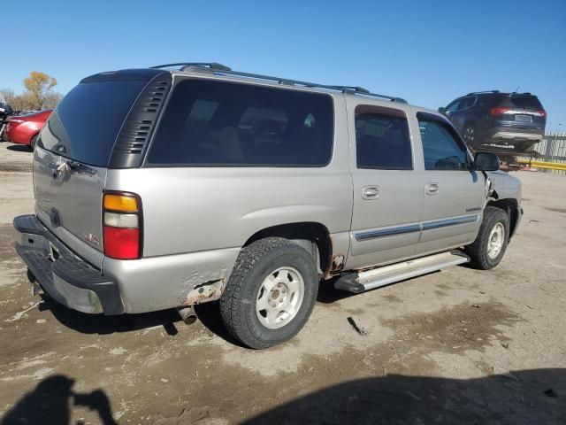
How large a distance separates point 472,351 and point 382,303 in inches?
41.9

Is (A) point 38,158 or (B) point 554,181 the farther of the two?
(B) point 554,181

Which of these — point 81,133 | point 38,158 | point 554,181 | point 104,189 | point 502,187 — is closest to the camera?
point 104,189

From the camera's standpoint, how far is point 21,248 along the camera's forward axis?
145 inches

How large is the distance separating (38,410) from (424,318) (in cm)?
313

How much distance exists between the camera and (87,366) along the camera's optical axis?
305 cm

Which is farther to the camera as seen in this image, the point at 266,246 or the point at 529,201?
the point at 529,201

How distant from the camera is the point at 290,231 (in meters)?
3.59

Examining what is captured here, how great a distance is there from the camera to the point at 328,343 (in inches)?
142

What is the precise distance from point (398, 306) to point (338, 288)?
893mm

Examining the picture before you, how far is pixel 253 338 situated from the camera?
3.31 m

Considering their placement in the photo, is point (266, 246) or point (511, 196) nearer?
point (266, 246)

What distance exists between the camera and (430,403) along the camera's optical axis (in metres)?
2.87

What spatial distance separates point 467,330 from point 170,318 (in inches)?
100

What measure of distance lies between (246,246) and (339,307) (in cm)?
148

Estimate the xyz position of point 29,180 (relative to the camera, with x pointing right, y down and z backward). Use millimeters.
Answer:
(-5700, -726, -10375)

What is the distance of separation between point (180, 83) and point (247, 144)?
0.61 meters

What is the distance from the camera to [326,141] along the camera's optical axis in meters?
3.66

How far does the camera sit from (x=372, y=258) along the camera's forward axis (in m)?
4.17

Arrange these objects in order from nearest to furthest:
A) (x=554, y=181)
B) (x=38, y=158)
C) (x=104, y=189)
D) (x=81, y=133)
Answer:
1. (x=104, y=189)
2. (x=81, y=133)
3. (x=38, y=158)
4. (x=554, y=181)

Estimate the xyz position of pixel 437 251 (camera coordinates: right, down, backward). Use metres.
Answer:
(1.67, 0.43, -5.00)

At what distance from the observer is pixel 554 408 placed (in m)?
2.88

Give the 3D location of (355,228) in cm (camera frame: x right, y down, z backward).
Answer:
(60, 14, -384)
